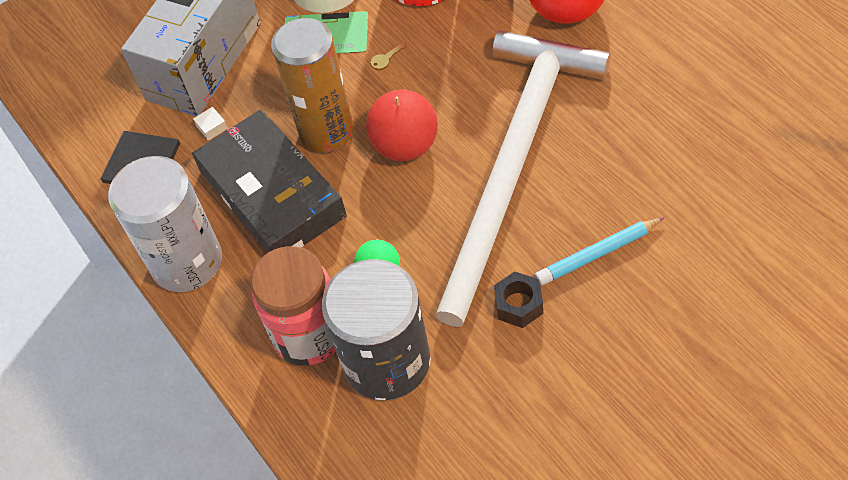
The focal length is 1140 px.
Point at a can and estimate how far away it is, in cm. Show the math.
Location: (313, 84)
Endpoints: (286, 93), (341, 76)
Span in the image = sqrt((341 - 286)^2 + (93 - 76)^2) = 58 px
Actual span: about 5.0 cm
Depth = focal length * actual span / span in the image = 1140 * 5.0 / 58 = 98.3 cm
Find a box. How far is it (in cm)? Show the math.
Location: (269, 184)
Endpoints: (234, 213), (303, 156)
Span in the image = sqrt((303 - 234)^2 + (213 - 156)^2) = 89 px
Actual span: about 8.2 cm
Depth = focal length * actual span / span in the image = 1140 * 8.2 / 89 = 105.0 cm
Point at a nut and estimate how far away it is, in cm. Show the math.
Location: (518, 286)
Endpoints: (514, 271), (522, 327)
Span in the image = sqrt((522 - 514)^2 + (327 - 271)^2) = 57 px
Actual span: about 4.9 cm
Depth = focal length * actual span / span in the image = 1140 * 4.9 / 57 = 98.0 cm
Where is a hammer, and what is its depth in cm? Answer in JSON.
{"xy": [512, 155], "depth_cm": 102.9}
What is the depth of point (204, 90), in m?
1.114
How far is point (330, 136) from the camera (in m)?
1.059
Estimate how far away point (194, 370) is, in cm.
168.8
